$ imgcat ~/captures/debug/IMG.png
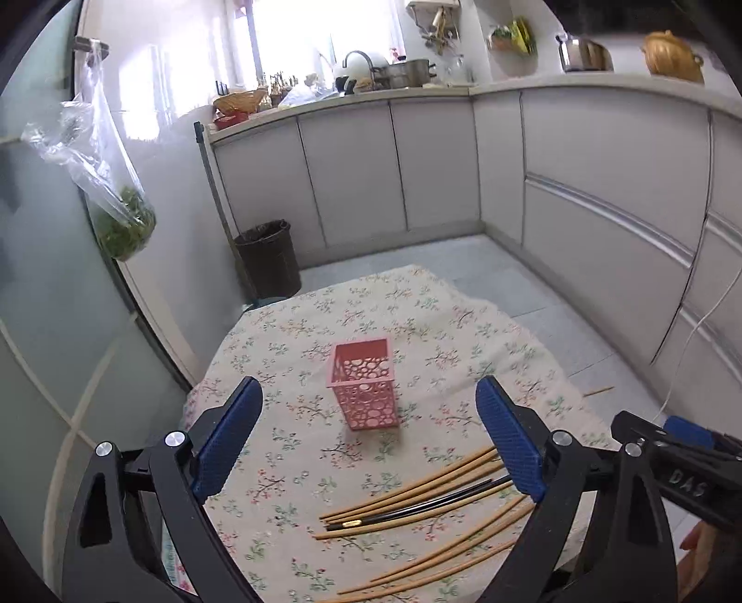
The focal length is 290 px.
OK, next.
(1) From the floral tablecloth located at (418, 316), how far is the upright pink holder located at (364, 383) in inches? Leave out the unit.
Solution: 10.3
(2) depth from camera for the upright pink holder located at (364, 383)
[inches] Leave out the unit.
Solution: 12.5
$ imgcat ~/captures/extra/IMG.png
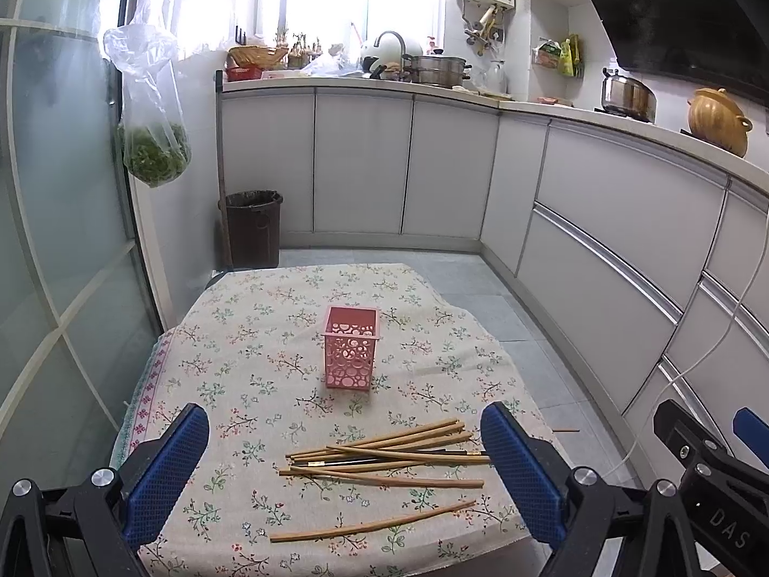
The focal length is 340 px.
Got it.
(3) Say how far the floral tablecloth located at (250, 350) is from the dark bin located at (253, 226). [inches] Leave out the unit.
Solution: 31.3
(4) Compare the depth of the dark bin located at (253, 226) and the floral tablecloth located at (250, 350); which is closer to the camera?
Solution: floral tablecloth
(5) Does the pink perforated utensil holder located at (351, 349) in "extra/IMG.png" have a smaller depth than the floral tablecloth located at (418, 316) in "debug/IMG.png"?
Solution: Yes.
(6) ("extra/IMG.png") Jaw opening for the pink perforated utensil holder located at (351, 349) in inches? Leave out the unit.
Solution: 2.9
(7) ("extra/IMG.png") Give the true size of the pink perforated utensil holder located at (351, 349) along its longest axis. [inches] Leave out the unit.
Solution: 5.1
